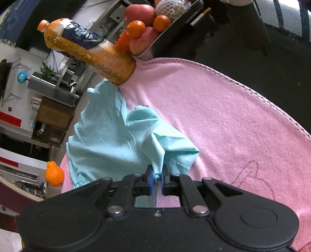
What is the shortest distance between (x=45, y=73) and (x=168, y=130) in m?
2.400

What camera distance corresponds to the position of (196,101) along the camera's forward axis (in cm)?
19.5

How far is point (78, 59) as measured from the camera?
273 millimetres

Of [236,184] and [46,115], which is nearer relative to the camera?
[236,184]

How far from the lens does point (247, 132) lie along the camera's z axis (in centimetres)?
13.9

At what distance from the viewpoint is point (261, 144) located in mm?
124

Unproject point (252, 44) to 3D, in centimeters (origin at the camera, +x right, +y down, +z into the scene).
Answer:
(14.4, -13.8, 15.5)

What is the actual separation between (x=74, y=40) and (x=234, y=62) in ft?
1.046

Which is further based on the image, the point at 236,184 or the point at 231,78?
the point at 231,78

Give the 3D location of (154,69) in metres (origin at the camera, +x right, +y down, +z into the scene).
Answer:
(-0.009, -0.135, 0.280)

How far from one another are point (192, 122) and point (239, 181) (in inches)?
3.91

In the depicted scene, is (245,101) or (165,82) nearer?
(245,101)

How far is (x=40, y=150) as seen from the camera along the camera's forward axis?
2.945 m

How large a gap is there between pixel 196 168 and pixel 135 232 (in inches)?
5.07

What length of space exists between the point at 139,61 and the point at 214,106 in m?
0.238

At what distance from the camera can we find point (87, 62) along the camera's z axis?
28.1 cm

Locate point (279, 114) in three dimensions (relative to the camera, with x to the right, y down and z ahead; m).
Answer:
(0.133, -0.021, 0.116)

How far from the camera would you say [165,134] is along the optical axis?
167 millimetres

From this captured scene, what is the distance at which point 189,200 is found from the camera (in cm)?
6.3

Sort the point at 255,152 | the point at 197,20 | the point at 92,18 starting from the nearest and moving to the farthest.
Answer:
the point at 255,152 → the point at 197,20 → the point at 92,18

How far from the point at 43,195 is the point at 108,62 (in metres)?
4.236

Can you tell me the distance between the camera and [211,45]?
0.208 m

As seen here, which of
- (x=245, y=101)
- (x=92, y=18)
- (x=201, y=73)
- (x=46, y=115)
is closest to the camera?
(x=245, y=101)
